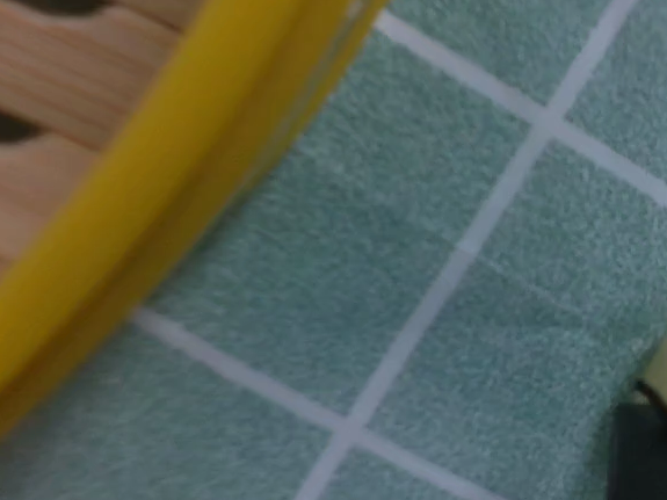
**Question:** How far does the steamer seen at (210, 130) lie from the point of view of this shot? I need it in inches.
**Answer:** 2.9 in

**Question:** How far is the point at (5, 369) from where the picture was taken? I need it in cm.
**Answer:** 7.9 cm

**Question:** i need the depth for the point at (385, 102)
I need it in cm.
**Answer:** 13.9 cm

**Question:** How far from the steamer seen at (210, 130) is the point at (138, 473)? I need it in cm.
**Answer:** 8.9 cm

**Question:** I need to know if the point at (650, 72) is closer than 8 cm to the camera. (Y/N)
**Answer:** N

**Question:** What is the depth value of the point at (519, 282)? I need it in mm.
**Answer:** 142 mm

